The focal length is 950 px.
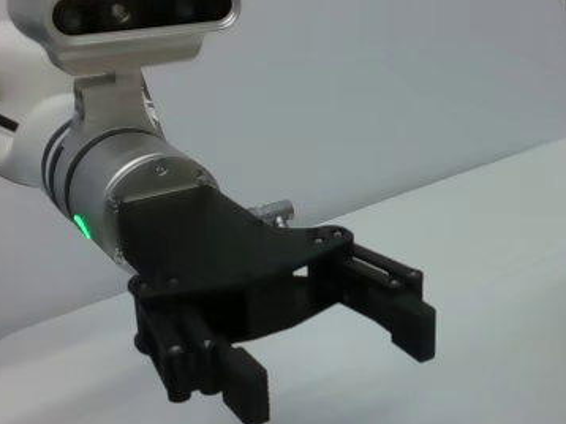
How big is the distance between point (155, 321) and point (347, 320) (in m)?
0.34

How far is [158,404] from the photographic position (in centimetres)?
62.2

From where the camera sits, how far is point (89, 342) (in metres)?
0.78

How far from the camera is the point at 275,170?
895 mm

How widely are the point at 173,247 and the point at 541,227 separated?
0.42 m

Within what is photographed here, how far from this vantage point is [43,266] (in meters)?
0.88

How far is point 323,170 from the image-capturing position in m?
0.90

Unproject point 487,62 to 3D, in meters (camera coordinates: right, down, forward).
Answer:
(0.196, -0.144, 0.907)

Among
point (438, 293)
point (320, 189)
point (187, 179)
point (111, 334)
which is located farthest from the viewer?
point (320, 189)

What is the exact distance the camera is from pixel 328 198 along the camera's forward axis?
0.91 m

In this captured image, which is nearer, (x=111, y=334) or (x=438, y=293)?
(x=438, y=293)

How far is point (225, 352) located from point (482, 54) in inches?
25.82

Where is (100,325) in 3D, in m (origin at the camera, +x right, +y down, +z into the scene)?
(-0.149, 0.093, 0.810)

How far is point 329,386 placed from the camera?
0.57m

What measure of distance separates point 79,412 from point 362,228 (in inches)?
12.20

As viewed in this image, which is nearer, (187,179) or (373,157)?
(187,179)

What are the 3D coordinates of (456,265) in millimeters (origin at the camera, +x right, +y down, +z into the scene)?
(128, 39, 699)

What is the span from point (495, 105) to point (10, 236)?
463 mm

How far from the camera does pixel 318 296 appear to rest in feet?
1.20

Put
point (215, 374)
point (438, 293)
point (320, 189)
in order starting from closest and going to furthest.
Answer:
point (215, 374), point (438, 293), point (320, 189)

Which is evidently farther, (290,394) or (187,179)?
(290,394)

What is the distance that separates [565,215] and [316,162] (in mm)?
259

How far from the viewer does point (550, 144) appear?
0.93m
